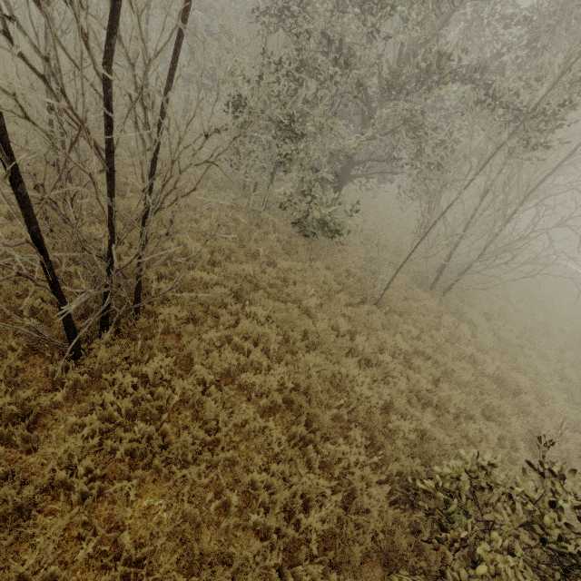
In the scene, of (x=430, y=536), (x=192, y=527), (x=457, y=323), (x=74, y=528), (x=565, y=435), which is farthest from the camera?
(x=457, y=323)

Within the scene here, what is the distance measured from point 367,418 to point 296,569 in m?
2.81

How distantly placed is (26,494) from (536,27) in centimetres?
1383

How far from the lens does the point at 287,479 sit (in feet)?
14.5

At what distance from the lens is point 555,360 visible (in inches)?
420

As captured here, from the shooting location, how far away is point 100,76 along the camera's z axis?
2939 mm

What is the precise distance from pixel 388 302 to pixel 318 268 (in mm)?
2584

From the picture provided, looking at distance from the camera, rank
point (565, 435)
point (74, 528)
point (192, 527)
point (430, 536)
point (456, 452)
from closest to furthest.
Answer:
point (74, 528) → point (192, 527) → point (430, 536) → point (456, 452) → point (565, 435)

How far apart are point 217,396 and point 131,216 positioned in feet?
10.3

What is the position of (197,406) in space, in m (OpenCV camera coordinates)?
(-1.61, 2.00, 5.03)

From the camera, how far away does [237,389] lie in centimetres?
556

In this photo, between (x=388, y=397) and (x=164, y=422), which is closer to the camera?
(x=164, y=422)

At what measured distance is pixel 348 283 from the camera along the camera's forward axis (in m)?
10.0

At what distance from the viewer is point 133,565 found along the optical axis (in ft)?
10.9

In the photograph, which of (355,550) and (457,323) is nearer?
(355,550)

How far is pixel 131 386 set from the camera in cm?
479

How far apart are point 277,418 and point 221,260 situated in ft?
15.8

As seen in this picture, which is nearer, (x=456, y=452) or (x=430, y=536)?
(x=430, y=536)

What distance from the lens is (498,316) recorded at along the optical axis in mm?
12344

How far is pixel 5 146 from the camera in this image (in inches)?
87.4

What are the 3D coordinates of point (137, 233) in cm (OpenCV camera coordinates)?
(-390, -145, 740)

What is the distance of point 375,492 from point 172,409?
3533mm

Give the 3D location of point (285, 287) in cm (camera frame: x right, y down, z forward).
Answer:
(-14, -9, 838)
